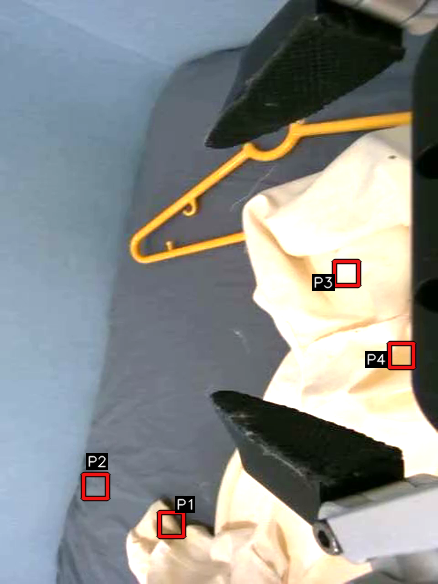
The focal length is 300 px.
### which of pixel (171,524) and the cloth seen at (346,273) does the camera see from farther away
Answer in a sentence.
Comparing pixel (171,524) with the cloth seen at (346,273), the object at greater depth is pixel (171,524).

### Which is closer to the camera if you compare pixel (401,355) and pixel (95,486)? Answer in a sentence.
Between pixel (95,486) and pixel (401,355), the nearer to the camera turns out to be pixel (401,355).

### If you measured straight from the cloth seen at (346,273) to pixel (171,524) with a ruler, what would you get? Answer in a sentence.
The straight-line distance between the cloth seen at (346,273) and pixel (171,524) is 0.445 metres.

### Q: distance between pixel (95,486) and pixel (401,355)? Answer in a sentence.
distance from pixel (95,486) to pixel (401,355) is roughly 0.672 metres

